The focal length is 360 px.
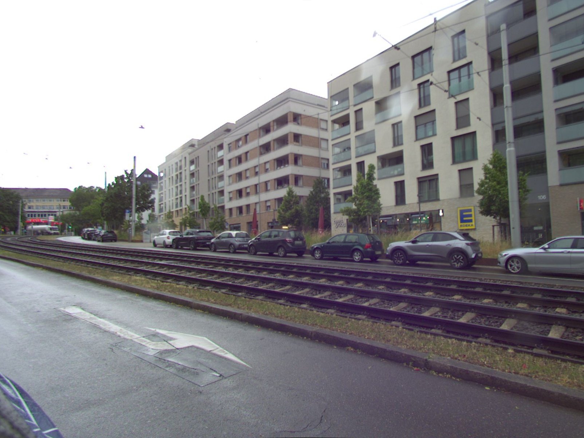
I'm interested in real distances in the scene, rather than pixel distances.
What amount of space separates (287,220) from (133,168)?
2385 centimetres

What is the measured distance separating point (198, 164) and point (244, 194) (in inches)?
867

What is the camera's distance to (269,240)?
21666mm

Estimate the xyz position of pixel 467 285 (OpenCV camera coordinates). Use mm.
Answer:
(4669, 1717, 9508)

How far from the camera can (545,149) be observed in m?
24.7

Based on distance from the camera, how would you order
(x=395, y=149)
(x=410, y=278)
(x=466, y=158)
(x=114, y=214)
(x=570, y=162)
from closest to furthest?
(x=410, y=278) < (x=570, y=162) < (x=466, y=158) < (x=395, y=149) < (x=114, y=214)

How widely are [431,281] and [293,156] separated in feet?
138

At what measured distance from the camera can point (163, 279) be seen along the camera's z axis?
1107 centimetres

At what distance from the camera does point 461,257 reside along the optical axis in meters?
14.5

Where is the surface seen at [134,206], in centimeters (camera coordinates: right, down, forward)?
(-2049, -157, 4840)

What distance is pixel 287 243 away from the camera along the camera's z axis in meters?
20.8

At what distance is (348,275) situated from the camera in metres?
12.2

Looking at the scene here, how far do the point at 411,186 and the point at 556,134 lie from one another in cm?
1217

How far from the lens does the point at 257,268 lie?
580 inches

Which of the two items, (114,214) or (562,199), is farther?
(114,214)

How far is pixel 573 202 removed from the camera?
23422 millimetres

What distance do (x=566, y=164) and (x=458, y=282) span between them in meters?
22.1

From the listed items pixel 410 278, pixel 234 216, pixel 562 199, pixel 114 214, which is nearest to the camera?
pixel 410 278

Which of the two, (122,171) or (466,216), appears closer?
(466,216)

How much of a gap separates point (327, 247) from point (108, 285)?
11.6 metres

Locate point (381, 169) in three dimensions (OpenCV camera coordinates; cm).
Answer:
(924, -499, 3695)

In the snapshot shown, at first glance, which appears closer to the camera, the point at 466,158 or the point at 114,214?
the point at 466,158

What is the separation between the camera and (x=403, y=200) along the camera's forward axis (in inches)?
1432
